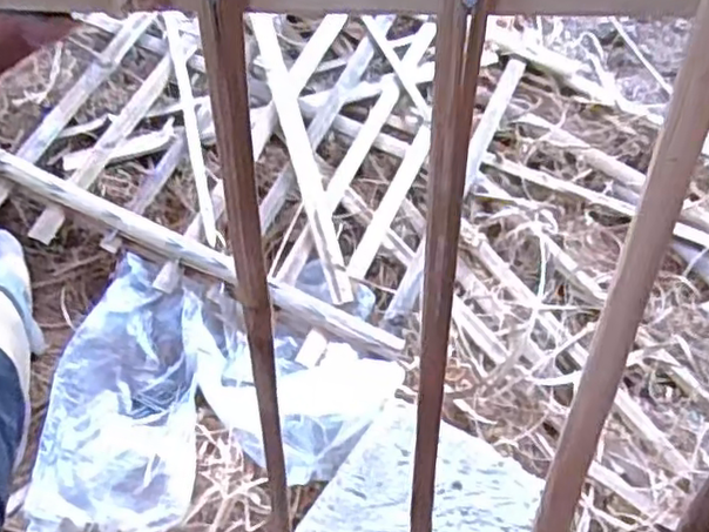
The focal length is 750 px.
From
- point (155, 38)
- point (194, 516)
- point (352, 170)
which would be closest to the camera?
point (194, 516)

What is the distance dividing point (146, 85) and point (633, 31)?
2.057ft

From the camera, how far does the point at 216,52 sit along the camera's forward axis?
21.8 cm

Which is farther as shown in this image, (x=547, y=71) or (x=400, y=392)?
(x=547, y=71)

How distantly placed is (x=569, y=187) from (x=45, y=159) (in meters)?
0.595

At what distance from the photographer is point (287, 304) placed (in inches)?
29.67

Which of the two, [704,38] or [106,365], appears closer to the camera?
[704,38]

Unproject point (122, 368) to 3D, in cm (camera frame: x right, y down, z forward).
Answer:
(-23.9, 10.5, 75.0)

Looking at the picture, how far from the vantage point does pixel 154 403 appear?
73.5 cm

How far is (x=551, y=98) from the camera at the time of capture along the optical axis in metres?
0.907

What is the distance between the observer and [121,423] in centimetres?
71.7

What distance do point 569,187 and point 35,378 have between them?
0.614 m

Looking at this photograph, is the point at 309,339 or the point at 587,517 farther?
the point at 309,339

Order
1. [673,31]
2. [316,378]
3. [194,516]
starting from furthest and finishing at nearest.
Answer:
[673,31] > [316,378] > [194,516]

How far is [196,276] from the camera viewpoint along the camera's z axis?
2.569ft

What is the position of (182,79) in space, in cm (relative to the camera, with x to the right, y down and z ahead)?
(-20.2, -21.7, 88.2)

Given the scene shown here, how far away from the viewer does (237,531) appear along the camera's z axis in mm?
654

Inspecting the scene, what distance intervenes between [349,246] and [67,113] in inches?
14.39

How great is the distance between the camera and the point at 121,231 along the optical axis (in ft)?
2.603

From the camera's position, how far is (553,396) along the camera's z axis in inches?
28.62

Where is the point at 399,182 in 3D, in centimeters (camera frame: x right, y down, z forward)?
(4.8, -9.0, 83.9)

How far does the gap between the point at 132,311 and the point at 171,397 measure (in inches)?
3.93

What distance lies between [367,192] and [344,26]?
0.233 meters
